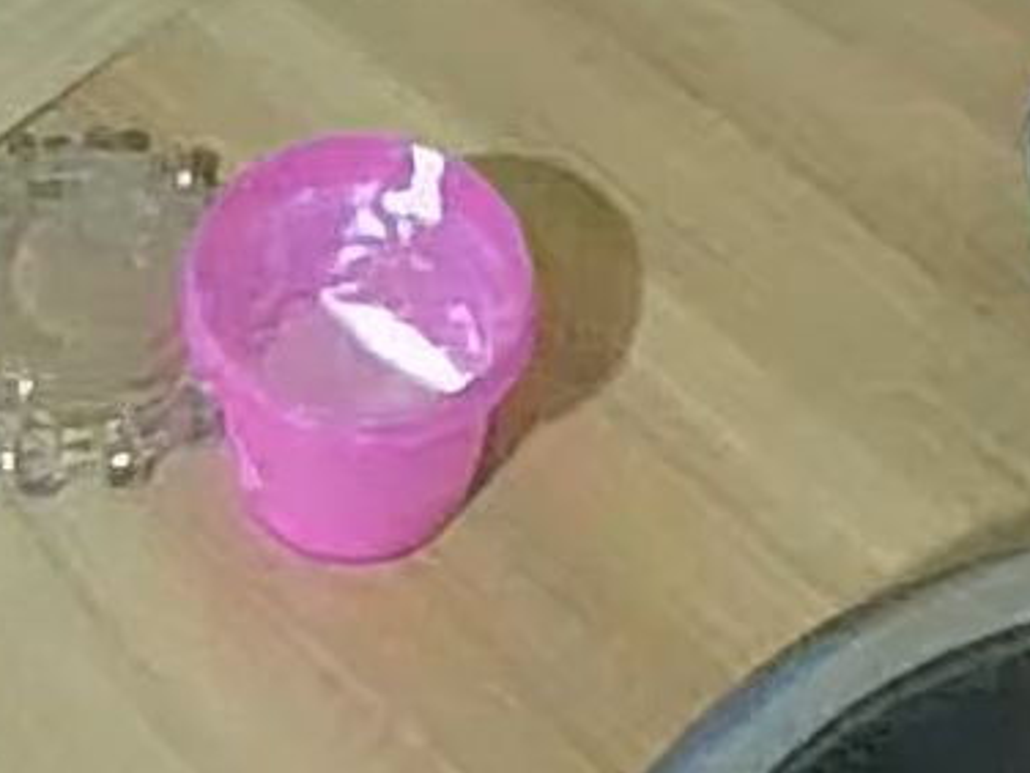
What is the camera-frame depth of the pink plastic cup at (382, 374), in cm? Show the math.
Opposite edges: (358, 133), (358, 563)
Actual span across the view ~ 12.6 cm
Span in the image = 563 - 133 = 430 px
Focal length ~ 2060 px
Distance from the camera = focal length * actual span / span in the image = 2060 * 12.6 / 430 = 60.4 cm
